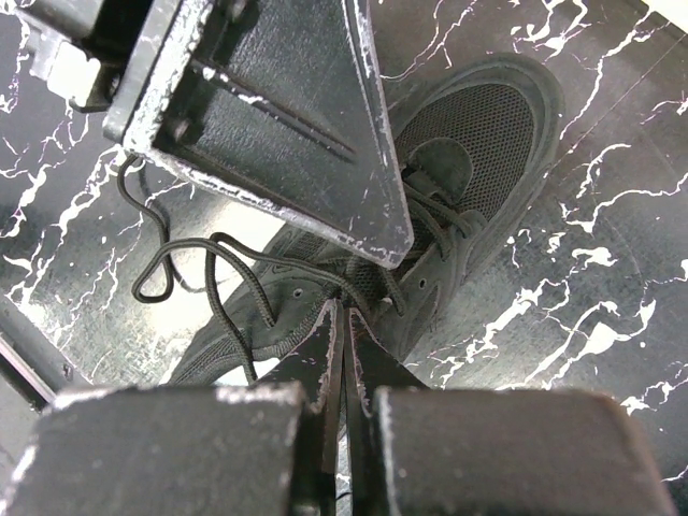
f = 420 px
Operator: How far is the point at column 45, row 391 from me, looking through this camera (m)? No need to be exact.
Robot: 0.30 m, roughly.
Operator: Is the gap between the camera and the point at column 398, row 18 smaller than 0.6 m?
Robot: yes
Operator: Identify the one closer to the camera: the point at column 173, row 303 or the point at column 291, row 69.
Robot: The point at column 291, row 69, it seems.
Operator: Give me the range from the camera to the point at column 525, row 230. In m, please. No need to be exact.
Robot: I'd say 0.25 m.
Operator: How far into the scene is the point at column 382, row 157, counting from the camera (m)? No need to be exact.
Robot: Depth: 0.12 m.
